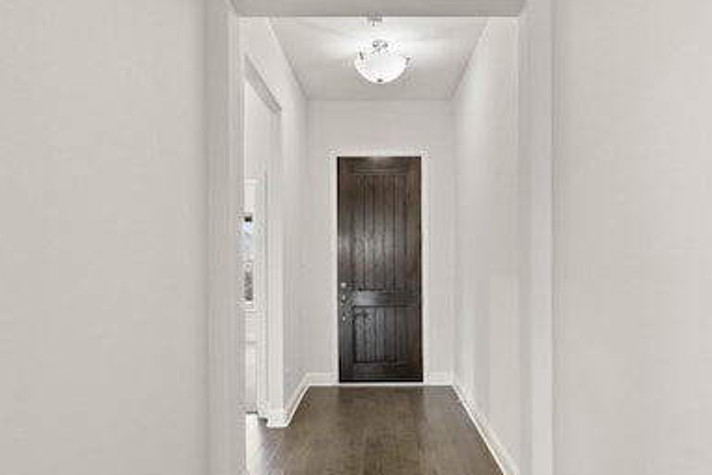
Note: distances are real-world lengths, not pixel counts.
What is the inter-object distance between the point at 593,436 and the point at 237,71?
2.13m

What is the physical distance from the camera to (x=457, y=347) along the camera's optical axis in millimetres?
6289

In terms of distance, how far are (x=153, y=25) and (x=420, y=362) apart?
4952 millimetres

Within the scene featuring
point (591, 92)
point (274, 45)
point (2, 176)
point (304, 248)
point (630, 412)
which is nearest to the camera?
point (2, 176)

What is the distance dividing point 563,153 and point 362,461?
2.40 m

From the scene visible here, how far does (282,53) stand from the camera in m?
5.08

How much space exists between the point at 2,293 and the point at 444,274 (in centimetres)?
548

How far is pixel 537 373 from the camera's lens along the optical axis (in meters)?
2.79

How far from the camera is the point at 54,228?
152cm

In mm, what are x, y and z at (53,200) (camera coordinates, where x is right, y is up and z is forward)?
(-655, 79, 1515)

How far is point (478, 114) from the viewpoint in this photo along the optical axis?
16.3ft

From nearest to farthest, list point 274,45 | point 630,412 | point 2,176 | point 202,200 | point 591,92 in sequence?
point 2,176
point 630,412
point 591,92
point 202,200
point 274,45

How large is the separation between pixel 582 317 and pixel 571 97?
0.83 m

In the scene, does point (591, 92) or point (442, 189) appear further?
point (442, 189)

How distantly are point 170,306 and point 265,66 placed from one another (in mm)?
2404

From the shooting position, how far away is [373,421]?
5.09 m

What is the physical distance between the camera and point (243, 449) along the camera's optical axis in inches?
124

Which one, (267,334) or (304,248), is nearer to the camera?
(267,334)

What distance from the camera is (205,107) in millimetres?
2849

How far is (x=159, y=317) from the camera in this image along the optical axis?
7.28ft

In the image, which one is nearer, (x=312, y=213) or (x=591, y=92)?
(x=591, y=92)

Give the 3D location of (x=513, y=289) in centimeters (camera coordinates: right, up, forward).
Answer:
(89, -29, 372)

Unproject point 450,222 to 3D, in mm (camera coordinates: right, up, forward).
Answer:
(925, 142, 6535)
